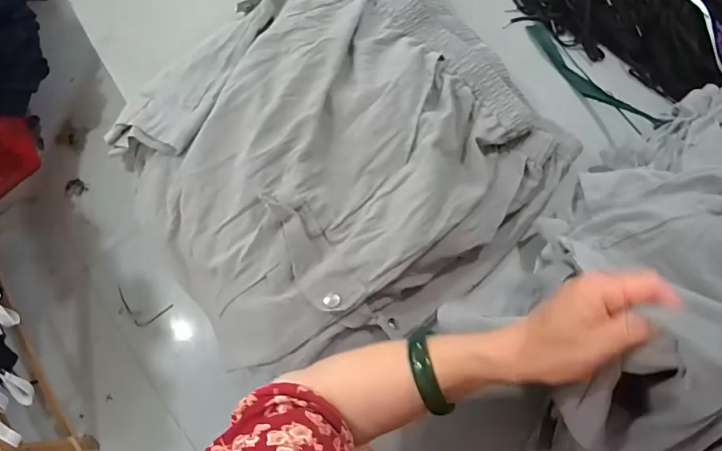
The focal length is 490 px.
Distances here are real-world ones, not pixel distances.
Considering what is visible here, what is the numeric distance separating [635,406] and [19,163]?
5.818 feet

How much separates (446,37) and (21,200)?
1461 millimetres

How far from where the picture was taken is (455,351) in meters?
0.318

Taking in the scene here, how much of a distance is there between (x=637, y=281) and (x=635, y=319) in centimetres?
2.3

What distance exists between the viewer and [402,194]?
519mm

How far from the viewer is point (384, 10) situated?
2.015ft

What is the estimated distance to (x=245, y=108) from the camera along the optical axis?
0.542 meters

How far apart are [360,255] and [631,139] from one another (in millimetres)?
386

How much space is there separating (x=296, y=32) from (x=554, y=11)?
1.384 ft

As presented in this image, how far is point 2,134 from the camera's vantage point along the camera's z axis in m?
1.383

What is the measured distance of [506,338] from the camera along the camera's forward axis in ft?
0.970

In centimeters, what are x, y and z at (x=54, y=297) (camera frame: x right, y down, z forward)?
(-92.9, 21.7, 126.3)

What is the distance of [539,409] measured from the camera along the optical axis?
498 mm

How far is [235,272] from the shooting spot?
0.518 meters

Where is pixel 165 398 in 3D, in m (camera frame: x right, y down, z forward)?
(-0.550, 0.488, 1.244)

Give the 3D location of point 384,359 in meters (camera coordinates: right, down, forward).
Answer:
(0.018, 0.099, 0.353)

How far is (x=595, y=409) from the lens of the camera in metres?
0.308

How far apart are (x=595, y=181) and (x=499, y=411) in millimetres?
280
